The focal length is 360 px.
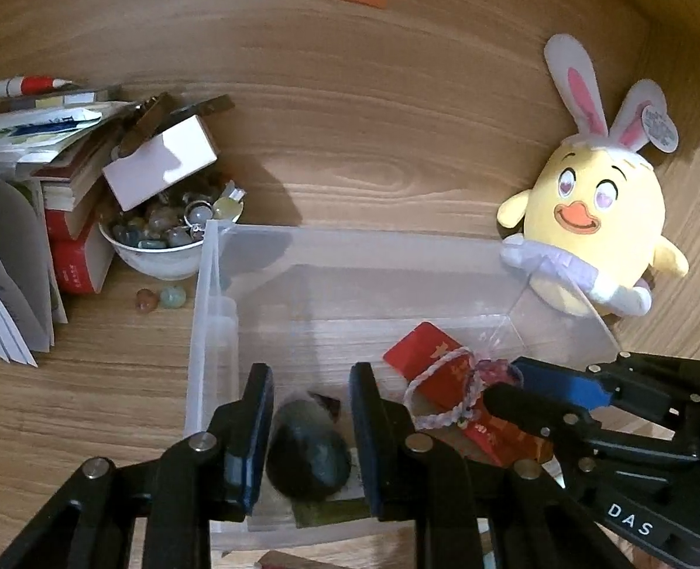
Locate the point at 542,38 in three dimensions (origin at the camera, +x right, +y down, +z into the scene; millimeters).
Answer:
(194, -234, 251)

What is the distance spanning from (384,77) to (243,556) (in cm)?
33.7

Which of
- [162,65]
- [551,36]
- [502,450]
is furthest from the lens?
[551,36]

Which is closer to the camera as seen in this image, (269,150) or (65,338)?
(65,338)

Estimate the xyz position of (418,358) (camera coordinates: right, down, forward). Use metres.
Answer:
(0.047, 0.050, 0.240)

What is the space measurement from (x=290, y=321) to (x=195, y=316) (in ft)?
0.373

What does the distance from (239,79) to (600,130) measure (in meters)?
0.344

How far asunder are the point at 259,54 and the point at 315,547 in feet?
1.045

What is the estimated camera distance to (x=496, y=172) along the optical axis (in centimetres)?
35.2

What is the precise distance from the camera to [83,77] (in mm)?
187

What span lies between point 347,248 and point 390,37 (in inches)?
7.10

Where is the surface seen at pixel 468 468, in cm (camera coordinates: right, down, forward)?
(2.9, 4.3, 7.4)

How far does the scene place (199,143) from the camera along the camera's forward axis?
19.7cm

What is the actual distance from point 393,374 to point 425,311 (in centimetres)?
6.7

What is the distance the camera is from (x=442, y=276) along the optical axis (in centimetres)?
25.4

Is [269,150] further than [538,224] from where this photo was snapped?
No

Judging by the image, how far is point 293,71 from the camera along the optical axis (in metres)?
0.242

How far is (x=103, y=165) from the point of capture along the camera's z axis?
0.620ft

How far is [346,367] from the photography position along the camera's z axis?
0.232 metres

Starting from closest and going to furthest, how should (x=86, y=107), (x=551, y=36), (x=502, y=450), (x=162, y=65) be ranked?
(x=86, y=107)
(x=502, y=450)
(x=162, y=65)
(x=551, y=36)

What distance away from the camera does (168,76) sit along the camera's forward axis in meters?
0.215

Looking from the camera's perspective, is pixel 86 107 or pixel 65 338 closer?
pixel 86 107

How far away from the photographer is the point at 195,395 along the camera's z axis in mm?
112
